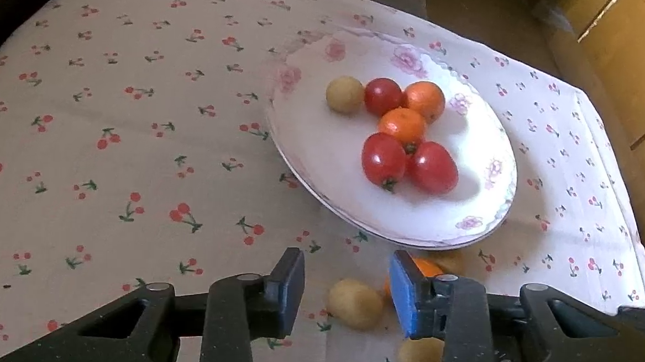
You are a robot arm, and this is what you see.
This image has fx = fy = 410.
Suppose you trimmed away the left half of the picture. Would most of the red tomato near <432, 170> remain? yes
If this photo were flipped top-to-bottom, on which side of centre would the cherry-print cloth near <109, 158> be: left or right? left
